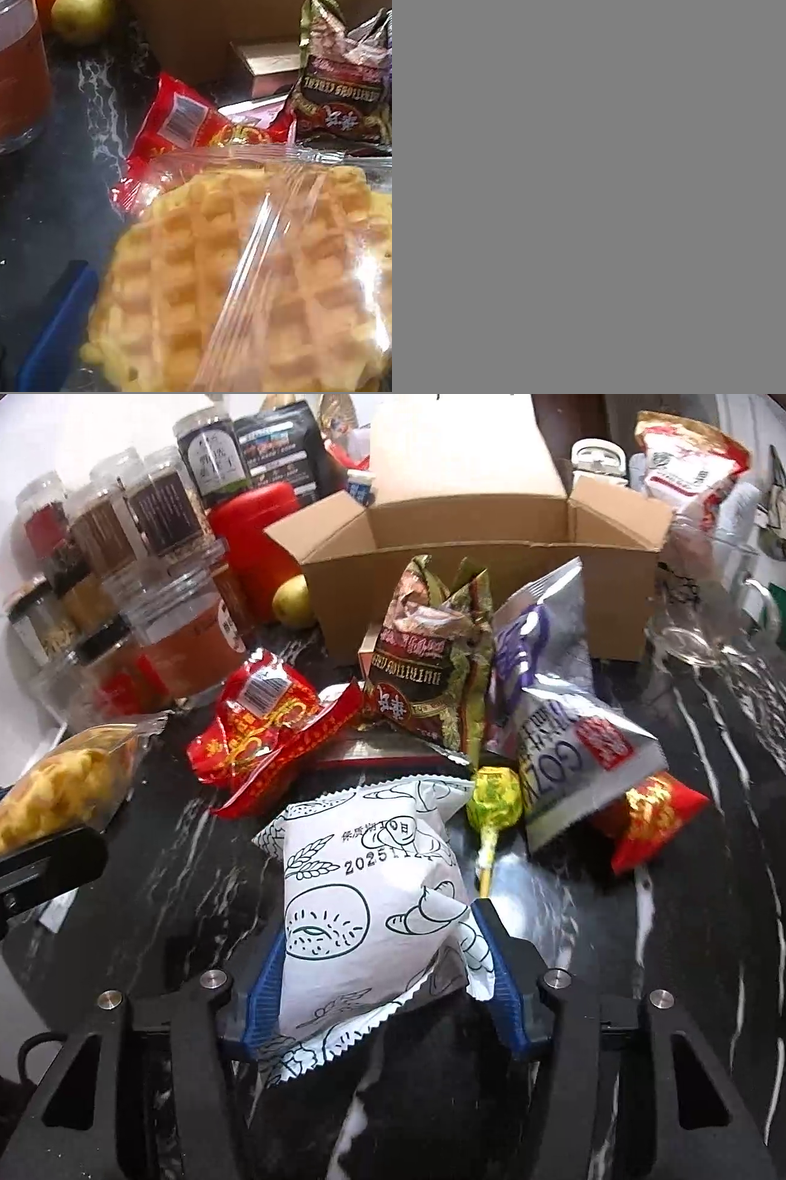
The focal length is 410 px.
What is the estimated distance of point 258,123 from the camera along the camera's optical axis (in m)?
0.25

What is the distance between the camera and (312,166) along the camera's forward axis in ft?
0.37

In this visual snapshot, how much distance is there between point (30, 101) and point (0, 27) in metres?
0.06

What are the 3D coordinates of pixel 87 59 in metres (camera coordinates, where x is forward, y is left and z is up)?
(0.315, 0.091, 0.110)

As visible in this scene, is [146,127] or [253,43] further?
[253,43]

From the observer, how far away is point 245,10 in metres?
0.25

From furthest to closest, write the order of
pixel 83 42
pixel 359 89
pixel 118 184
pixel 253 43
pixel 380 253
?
1. pixel 83 42
2. pixel 253 43
3. pixel 118 184
4. pixel 359 89
5. pixel 380 253

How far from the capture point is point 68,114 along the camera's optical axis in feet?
0.90

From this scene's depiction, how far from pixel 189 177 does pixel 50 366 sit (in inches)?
2.75

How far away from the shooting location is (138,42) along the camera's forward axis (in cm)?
33.5

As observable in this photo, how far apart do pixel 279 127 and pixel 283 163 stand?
11.8cm

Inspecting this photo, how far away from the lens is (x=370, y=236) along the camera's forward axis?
90 millimetres

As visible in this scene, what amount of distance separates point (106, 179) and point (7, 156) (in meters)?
0.07

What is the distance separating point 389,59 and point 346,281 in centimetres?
18.2

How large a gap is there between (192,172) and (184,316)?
5.2 centimetres

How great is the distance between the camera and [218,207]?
0.11 m

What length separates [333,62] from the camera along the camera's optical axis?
215 mm

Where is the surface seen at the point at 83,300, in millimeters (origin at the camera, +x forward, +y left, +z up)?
(102, 29, -28)

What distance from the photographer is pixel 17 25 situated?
20.0 cm

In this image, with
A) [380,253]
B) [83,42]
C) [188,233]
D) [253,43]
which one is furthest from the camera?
[83,42]

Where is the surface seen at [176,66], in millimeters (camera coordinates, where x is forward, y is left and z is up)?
(282, 15, 92)

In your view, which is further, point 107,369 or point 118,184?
point 118,184

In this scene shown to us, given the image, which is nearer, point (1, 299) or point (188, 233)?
point (188, 233)
